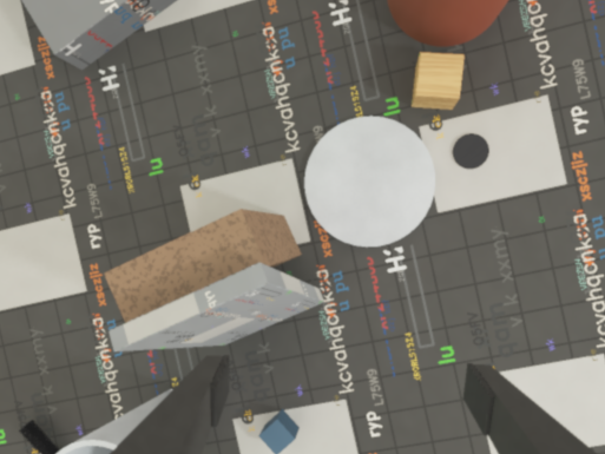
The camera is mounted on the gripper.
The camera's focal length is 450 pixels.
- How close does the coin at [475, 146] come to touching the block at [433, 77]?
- 2.0 cm
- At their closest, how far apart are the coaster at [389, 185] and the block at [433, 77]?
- 1.4 cm
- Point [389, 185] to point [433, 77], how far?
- 7.6 cm
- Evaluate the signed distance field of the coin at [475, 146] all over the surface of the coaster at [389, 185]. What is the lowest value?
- 1.5 cm
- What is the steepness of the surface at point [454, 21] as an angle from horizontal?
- 88 deg
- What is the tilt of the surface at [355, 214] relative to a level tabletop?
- 0 deg
